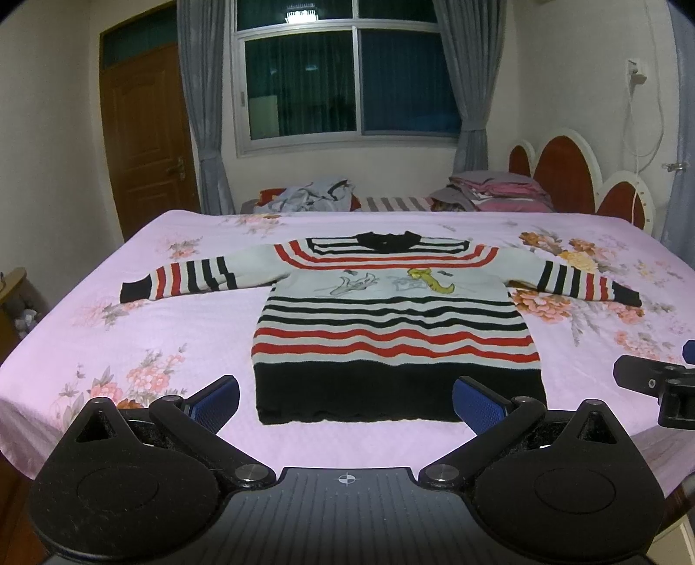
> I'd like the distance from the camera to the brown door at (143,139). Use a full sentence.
From where the picture was taken, the brown door at (143,139) is about 1.97 m away.
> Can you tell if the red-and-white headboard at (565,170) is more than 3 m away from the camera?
no
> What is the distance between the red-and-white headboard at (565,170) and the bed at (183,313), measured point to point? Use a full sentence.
The segment joining the red-and-white headboard at (565,170) and the bed at (183,313) has a length of 1.97 m.
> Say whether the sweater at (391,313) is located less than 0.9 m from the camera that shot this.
yes
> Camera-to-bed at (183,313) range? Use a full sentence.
The z-distance from the camera to the bed at (183,313) is 0.54 m.
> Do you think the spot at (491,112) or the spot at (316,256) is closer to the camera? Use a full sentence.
In this photo, of the spot at (491,112) and the spot at (316,256), the one closer to the camera is the spot at (316,256).
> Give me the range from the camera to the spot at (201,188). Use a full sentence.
The camera sees the spot at (201,188) at a depth of 2.11 m.
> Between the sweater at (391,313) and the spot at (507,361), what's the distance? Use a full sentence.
Between the sweater at (391,313) and the spot at (507,361), the distance is 0.20 m.
